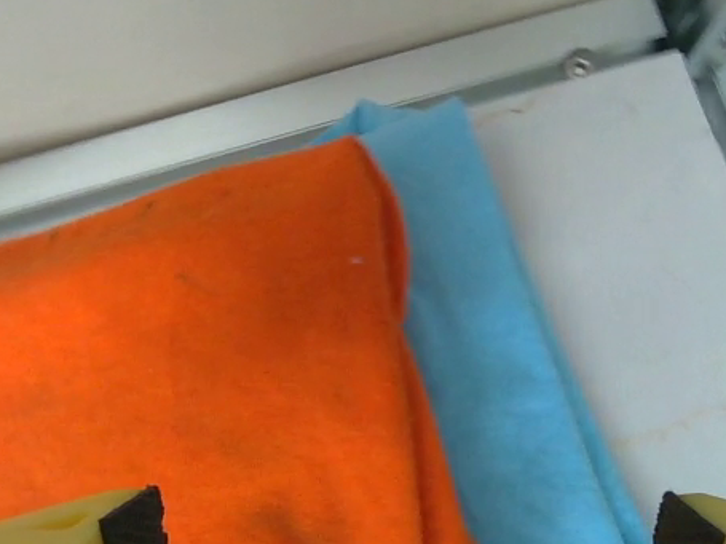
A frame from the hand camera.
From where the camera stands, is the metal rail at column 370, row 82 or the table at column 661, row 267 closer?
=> It looks like the table is nearer.
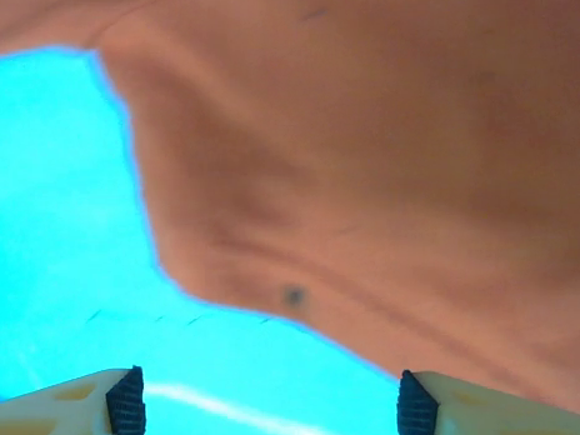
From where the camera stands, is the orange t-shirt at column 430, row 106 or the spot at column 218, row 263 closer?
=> It looks like the orange t-shirt at column 430, row 106 is nearer.
